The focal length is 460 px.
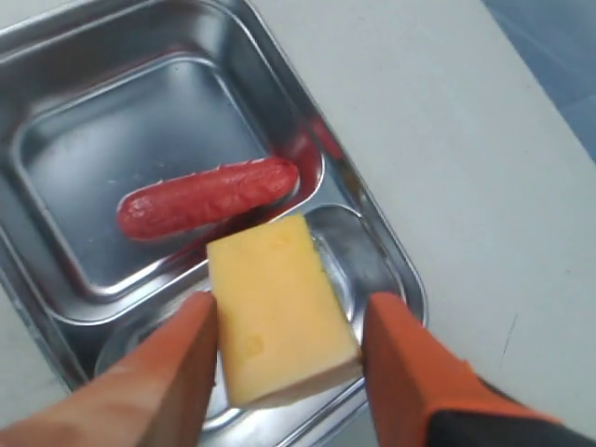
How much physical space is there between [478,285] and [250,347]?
228mm

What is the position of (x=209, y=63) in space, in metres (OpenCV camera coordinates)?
(-0.052, -0.083, 0.275)

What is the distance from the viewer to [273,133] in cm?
27.0

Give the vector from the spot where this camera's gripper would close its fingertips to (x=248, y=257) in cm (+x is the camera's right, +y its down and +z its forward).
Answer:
(-1.3, -1.7, 0.6)

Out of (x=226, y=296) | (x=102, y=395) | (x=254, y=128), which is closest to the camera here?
(x=102, y=395)

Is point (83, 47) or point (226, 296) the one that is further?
point (83, 47)

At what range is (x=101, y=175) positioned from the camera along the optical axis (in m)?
0.252

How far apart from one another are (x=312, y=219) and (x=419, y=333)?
0.488ft

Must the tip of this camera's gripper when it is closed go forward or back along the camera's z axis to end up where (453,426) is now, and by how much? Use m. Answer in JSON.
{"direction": "back", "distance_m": 0.050}

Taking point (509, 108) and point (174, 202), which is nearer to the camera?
point (174, 202)

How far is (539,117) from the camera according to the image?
333mm

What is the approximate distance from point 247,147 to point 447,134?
138 millimetres

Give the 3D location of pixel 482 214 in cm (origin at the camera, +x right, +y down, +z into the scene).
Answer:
(12.4, 0.7, 30.8)

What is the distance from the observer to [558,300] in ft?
1.018

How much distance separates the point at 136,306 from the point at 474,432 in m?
0.172

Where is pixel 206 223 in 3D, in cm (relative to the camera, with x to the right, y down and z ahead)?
(-4.8, 1.1, 24.1)

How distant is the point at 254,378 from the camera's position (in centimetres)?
10.6

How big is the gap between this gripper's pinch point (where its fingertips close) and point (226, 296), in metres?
0.019

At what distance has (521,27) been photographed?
1.188 ft

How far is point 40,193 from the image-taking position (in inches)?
9.57

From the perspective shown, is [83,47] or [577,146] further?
[577,146]

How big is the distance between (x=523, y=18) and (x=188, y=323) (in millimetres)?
371

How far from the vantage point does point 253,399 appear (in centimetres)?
10.4

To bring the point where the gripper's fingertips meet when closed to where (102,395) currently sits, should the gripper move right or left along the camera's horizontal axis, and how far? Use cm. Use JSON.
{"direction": "left", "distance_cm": 2.9}

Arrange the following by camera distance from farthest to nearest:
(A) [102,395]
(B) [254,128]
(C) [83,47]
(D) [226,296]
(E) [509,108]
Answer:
1. (E) [509,108]
2. (B) [254,128]
3. (C) [83,47]
4. (D) [226,296]
5. (A) [102,395]

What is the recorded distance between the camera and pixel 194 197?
0.776ft

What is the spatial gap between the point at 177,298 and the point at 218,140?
0.323 feet
